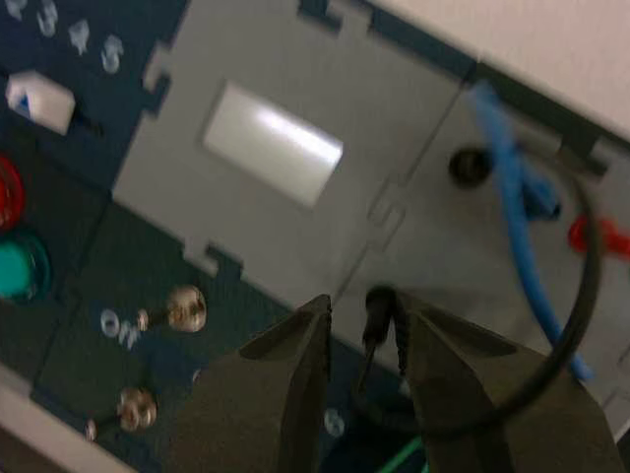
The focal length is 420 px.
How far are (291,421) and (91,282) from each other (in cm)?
14.0

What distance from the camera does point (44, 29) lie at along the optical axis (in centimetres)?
16.4

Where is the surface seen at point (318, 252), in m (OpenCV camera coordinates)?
(0.002, 0.006, 0.154)

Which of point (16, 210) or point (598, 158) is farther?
point (16, 210)

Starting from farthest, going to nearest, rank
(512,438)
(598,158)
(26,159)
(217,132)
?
(26,159) → (217,132) → (598,158) → (512,438)

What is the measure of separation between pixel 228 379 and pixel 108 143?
12.5cm

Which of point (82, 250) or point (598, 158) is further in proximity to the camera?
point (82, 250)

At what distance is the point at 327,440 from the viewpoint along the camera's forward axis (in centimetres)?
16.5

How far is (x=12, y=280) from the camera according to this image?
178mm

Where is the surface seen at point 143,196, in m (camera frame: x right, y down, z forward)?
(-0.067, -0.016, 0.167)

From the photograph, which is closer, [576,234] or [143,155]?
[576,234]

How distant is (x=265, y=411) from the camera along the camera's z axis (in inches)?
2.78

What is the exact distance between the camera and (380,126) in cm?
14.2

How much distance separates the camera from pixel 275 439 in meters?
0.068

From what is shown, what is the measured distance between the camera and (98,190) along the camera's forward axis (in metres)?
0.171

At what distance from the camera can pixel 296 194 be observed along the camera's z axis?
0.153 metres

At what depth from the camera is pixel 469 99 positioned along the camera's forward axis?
0.134 metres

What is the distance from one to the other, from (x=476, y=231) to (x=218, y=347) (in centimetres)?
10.9

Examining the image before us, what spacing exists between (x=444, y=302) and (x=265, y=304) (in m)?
0.067

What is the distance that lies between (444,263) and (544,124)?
0.181ft

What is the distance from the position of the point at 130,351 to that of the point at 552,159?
0.178m

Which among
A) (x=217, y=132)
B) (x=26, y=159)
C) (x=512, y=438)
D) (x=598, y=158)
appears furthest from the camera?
(x=26, y=159)

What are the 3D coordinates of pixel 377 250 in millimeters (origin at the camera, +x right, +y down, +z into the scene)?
(22, 5, 149)
